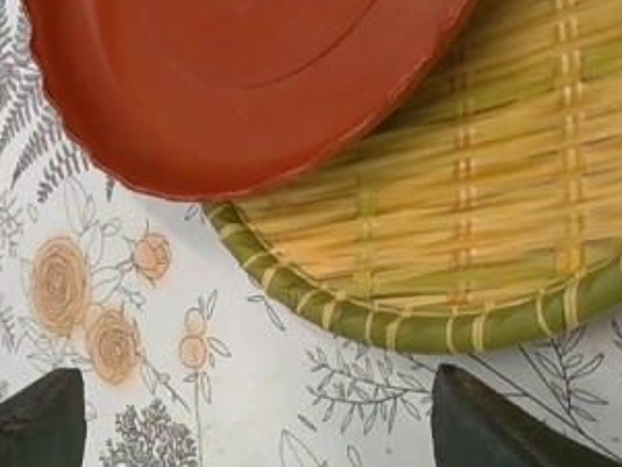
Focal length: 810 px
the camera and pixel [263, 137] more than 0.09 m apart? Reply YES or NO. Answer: YES
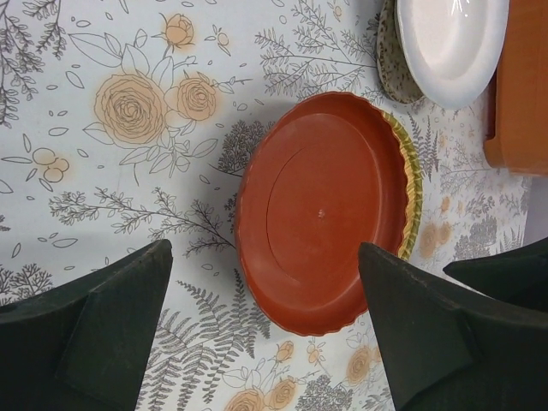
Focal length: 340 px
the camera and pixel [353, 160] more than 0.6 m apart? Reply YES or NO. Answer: NO
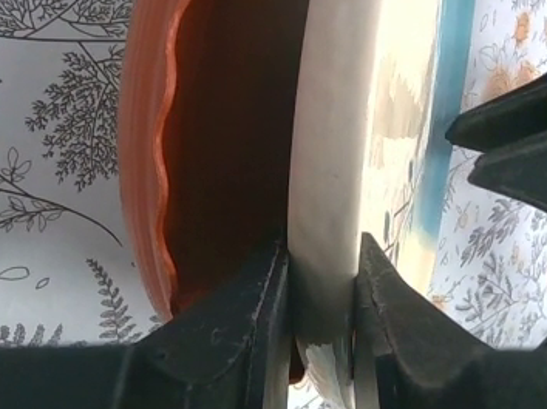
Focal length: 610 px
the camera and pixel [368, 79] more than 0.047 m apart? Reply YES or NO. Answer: YES
